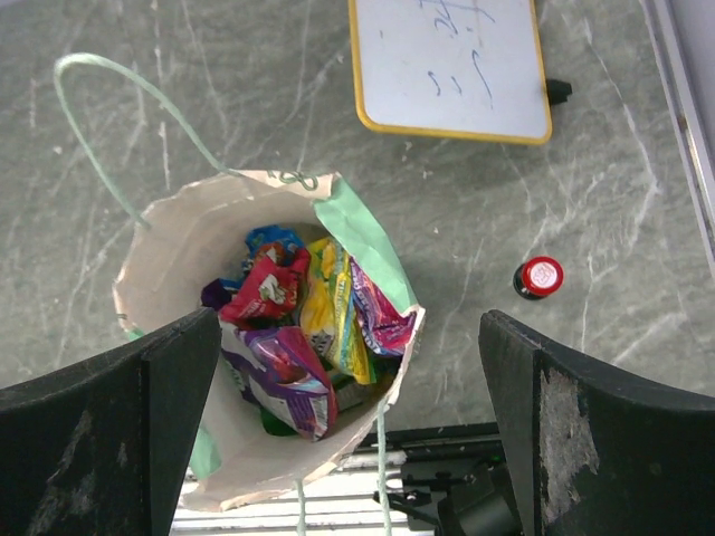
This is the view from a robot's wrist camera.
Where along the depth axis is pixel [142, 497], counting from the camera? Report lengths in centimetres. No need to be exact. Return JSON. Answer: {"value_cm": 10}
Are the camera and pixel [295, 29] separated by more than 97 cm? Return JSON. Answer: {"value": false}
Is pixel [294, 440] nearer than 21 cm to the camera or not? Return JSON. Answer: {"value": false}
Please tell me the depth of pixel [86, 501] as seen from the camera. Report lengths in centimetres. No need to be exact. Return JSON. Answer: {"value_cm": 8}
